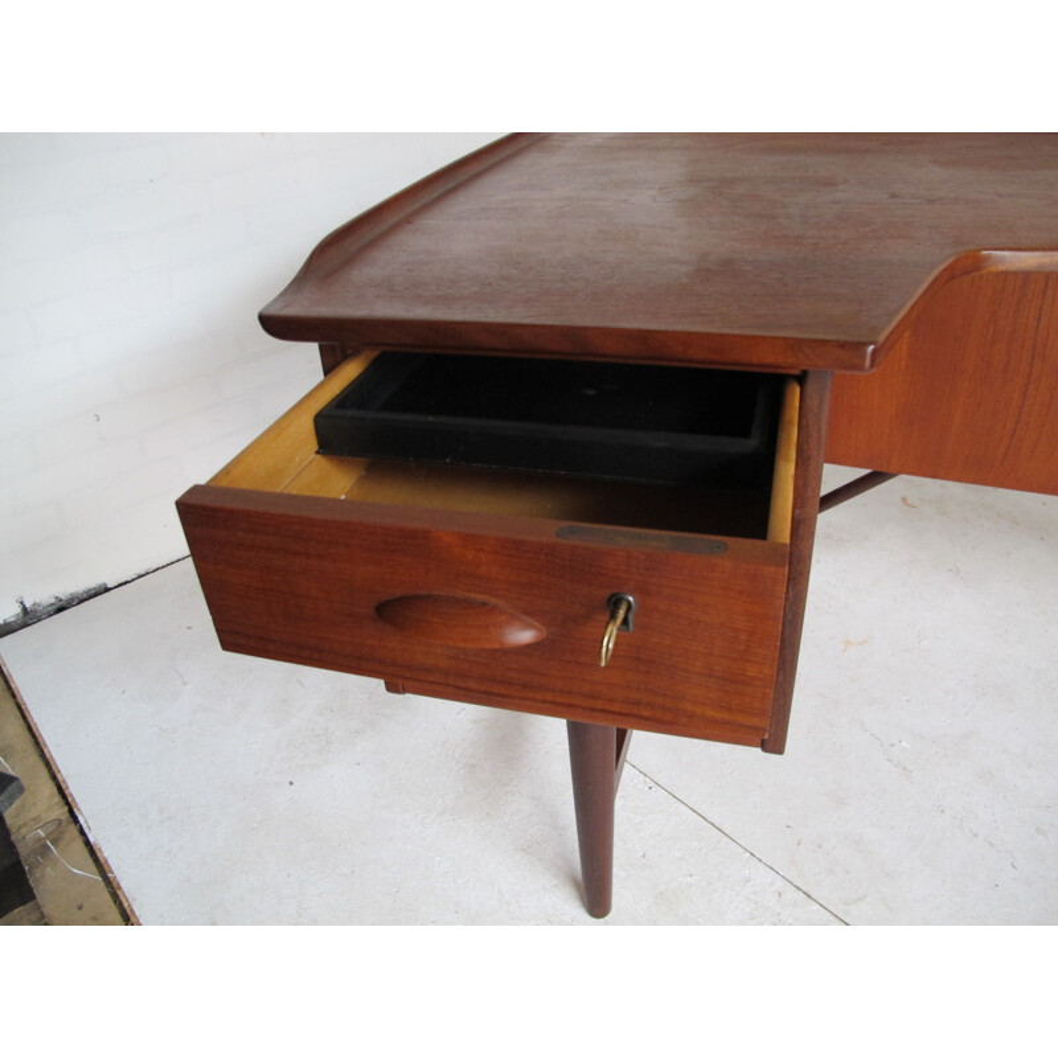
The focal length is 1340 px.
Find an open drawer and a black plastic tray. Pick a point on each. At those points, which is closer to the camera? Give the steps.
Open drawer: at (505, 575), depth: about 78.6 cm
Black plastic tray: at (557, 415), depth: about 99.3 cm
Comparison: 78.6 < 99.3
Answer: open drawer
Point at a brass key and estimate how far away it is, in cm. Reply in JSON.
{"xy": [616, 624], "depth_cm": 76.4}
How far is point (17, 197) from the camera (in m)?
1.29
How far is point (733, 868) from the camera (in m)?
1.14
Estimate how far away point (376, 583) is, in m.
0.81
